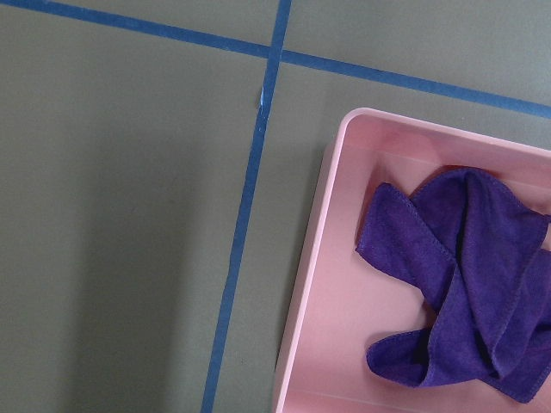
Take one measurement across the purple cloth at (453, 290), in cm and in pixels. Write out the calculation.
True size ~ 18.4 cm
Opposite edges: (453, 170), (453, 383)
Size in pixels = 383 - 170 = 213 px
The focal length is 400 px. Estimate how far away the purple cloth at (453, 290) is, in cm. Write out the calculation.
Distance = focal length * true size / size in pixels = 400 * 18.4 / 213 = 34.6 cm
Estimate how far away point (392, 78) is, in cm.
34.0
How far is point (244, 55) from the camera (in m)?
0.333
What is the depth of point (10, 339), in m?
0.339
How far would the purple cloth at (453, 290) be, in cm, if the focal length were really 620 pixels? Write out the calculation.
Distance = focal length * true size / size in pixels = 620 * 18.4 / 213 = 53.6 cm
